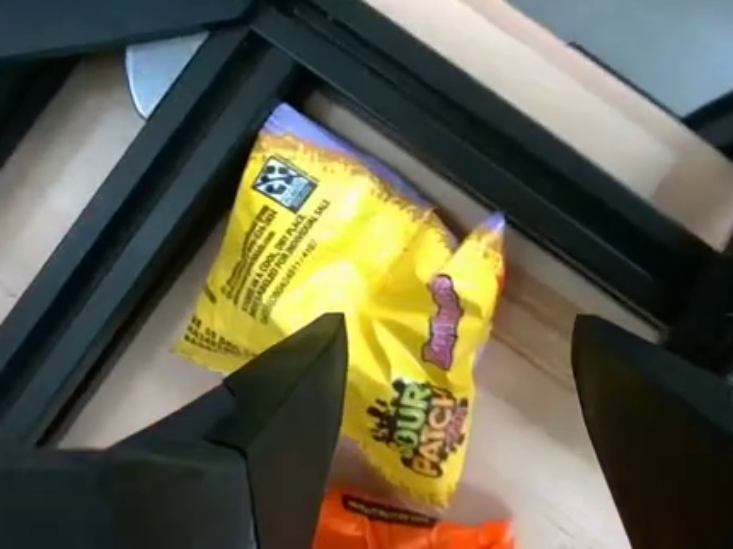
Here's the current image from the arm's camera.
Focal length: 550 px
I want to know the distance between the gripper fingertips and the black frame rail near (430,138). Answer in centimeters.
4.7cm
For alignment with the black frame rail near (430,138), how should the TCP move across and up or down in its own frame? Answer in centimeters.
left 0.7cm and up 3.6cm
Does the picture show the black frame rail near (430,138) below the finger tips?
no
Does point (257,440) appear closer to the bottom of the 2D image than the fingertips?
yes
